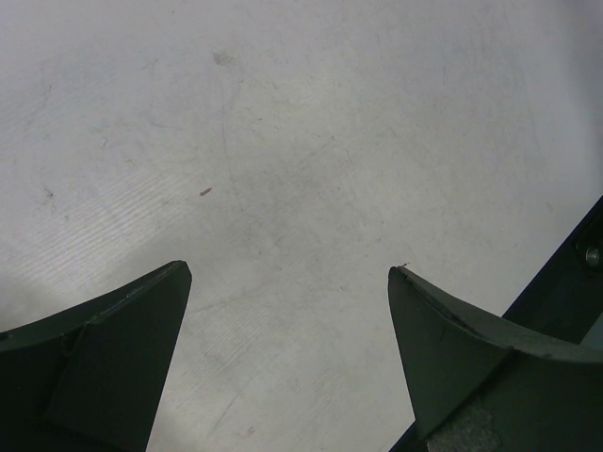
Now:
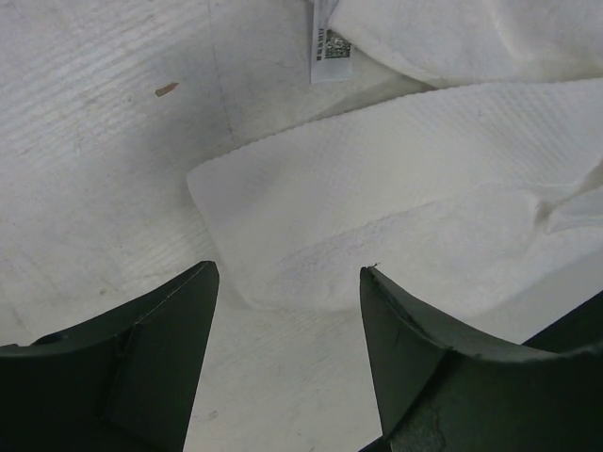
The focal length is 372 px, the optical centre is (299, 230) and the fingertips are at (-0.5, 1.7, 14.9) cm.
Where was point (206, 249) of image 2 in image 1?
[238, 292]
